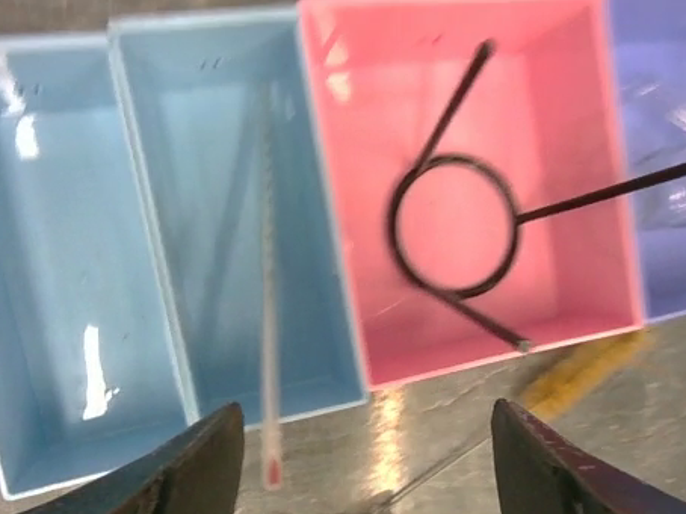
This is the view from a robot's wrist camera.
[request] Which way should the camera turn, left or right, for the pink bin at (562,157) to leave the frame before whatever is at the centre of the current view does?
[reply] Left.
[request] If only the right half of the picture were blacked out, would the pink bin at (562,157) be mostly blacked out too?
[reply] Yes.
